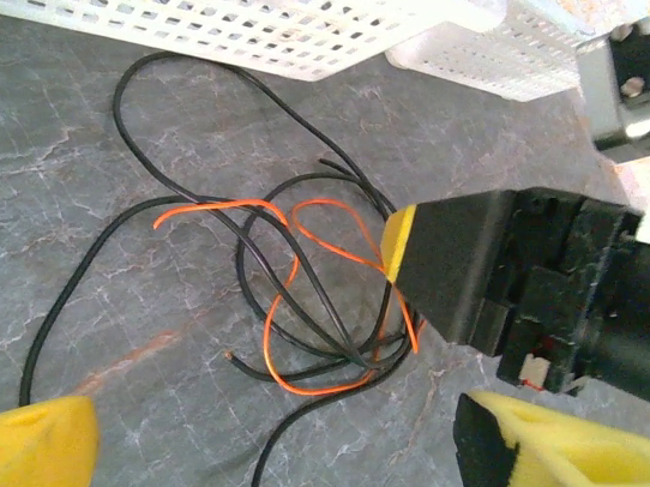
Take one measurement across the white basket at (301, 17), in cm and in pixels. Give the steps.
Real size ≈ 21.2 cm
Edges: (18, 17), (501, 17)
Size in the image = 501 − 18 = 483 px
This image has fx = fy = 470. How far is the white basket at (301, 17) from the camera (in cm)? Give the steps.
Distance = focal length × real size / size in the image = 470 × 21.2 / 483 = 20.6 cm
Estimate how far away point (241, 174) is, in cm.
24.1
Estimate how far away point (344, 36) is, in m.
0.224
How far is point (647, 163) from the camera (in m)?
0.540
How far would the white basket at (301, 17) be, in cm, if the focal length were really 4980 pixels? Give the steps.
Distance = focal length × real size / size in the image = 4980 × 21.2 / 483 = 218.6 cm
